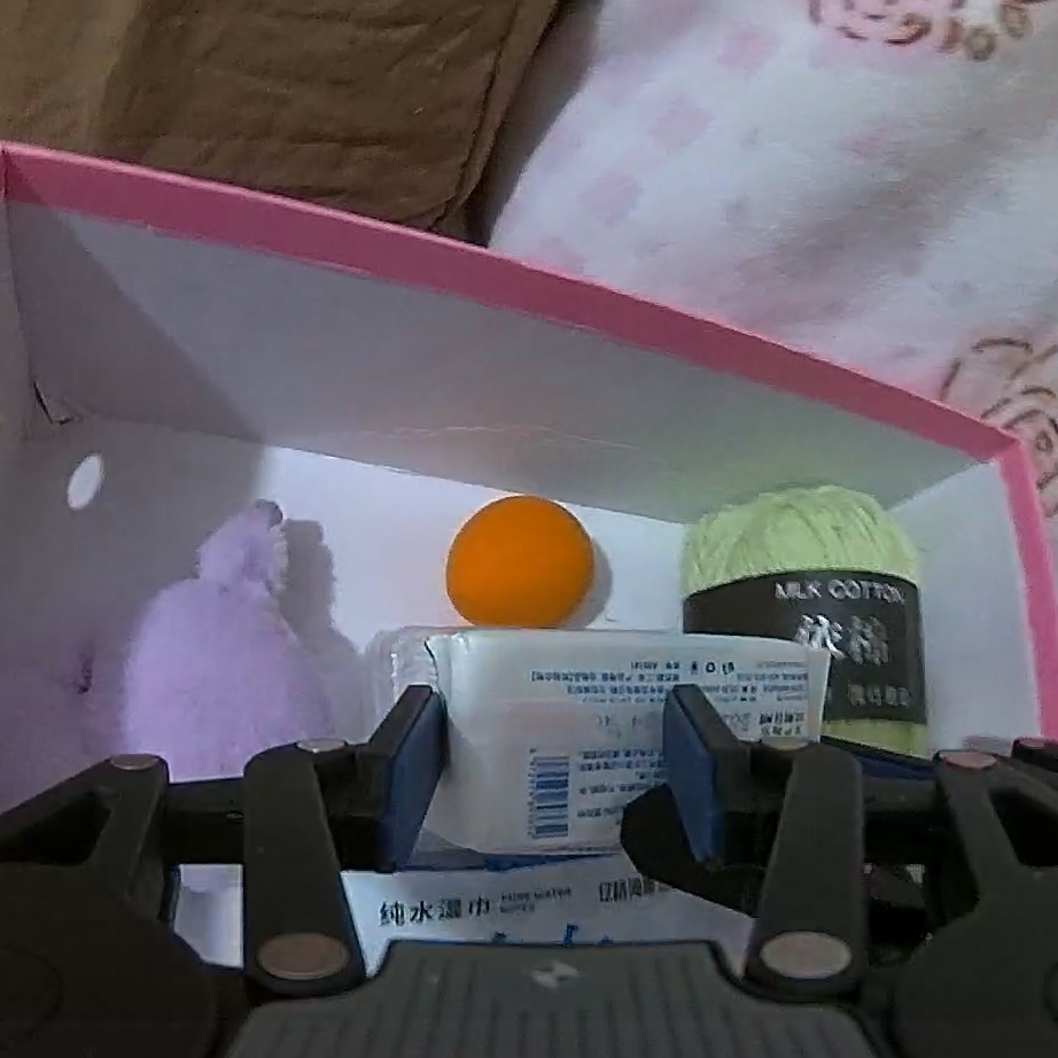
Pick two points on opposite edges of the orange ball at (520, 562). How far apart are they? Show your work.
Actual size ~ 4.0 cm
Edge pixels: (448, 562), (593, 562)
Size in pixels = 593 - 448 = 145 px
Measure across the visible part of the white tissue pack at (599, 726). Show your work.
Actual size ~ 4.1 cm
Edge pixels: (599, 630), (599, 850)
Size in pixels = 850 - 630 = 220 px
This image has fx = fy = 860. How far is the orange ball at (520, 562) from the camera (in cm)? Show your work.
Distance from the camera = focal length * actual size / size in pixels = 860 * 4.0 / 145 = 23.7 cm
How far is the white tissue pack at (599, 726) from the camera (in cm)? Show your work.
Distance from the camera = focal length * actual size / size in pixels = 860 * 4.1 / 220 = 16.0 cm
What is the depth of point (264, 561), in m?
0.206
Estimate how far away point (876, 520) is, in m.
0.238
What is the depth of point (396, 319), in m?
0.187
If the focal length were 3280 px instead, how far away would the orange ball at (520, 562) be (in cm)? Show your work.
Distance from the camera = focal length * actual size / size in pixels = 3280 * 4.0 / 145 = 90.5 cm
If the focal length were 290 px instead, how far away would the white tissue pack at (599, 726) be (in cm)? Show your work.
Distance from the camera = focal length * actual size / size in pixels = 290 * 4.1 / 220 = 5.4 cm
